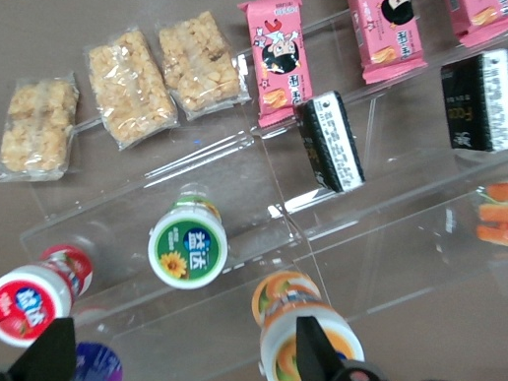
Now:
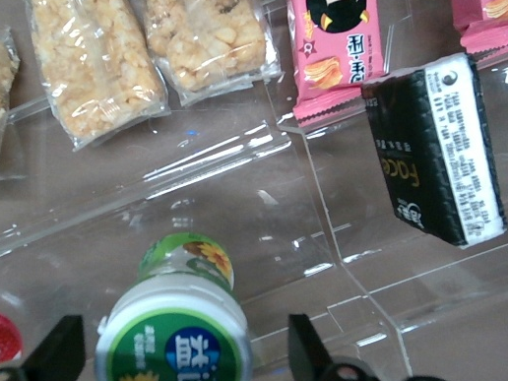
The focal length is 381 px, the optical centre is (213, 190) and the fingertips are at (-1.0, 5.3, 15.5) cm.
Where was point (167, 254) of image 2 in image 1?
[181, 203]
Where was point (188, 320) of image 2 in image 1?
[194, 224]
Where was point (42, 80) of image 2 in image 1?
[97, 105]
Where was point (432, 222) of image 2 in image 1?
[327, 180]
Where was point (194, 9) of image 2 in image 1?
[194, 59]
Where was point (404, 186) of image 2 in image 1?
[314, 163]
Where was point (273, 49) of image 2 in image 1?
[244, 84]
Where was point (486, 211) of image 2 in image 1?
[351, 172]
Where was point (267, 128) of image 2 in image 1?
[243, 133]
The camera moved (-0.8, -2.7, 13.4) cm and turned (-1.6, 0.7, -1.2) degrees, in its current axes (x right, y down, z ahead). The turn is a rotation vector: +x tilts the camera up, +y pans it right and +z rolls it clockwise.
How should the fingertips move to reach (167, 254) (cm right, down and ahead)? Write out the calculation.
Same point in image 1: (181, 203)
Lens distortion: small
Corrected for the turn = (181, 203) rotated by (1.6, -0.7, 1.2) degrees = (176, 192)
Shift in y = 192 - 254 = -62 px
Pixels from centre = 192 - 190 = 2 px
Depth = (focal length × move down - pixels from centre × move ahead) / shift = (381 × (-2.7) - 2 × 13.4) / (-62) = (-1028.7 - 26.8) / (-62) = -1055.5 / (-62) = 17.0 cm
Right of the camera = (x - centre x) × depth / focal length = (167 - 213) × 17.0 / 381 = -2.1 cm
Down from the camera = (y - centre y) × depth / focal length = (254 - 190) × 17.0 / 381 = 2.9 cm
From the fingertips = (right, down, depth) - fingertips = (-2.1, 2.9, 17.0) - (-1.0, 5.3, 15.5) = (-1.1, -2.4, 1.5) cm
If I closed now, would that point be between the fingertips? no
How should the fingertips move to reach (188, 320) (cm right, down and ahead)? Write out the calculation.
Same point in image 1: (194, 224)
Lens distortion: small
Corrected for the turn = (194, 224) rotated by (1.6, -0.7, 1.2) degrees = (189, 213)
Shift in y = 213 - 320 = -107 px
Pixels from centre = 213 - 190 = 23 px
Depth = (focal length × move down - pixels from centre × move ahead) / shift = (381 × (-2.7) - 23 × 13.4) / (-107) = (-1028.7 - 308.2) / (-107) = -1336.9 / (-107) = 12.5 cm
Right of the camera = (x - centre x) × depth / focal length = (188 - 213) × 12.5 / 381 = -0.8 cm
Down from the camera = (y - centre y) × depth / focal length = (320 - 190) × 12.5 / 381 = 4.3 cm
From the fingertips = (right, down, depth) - fingertips = (-0.8, 4.3, 12.5) - (-1.0, 5.3, 15.5) = (0.2, -1.0, -3.0) cm
If I closed now, would that point be between the fingertips? maybe
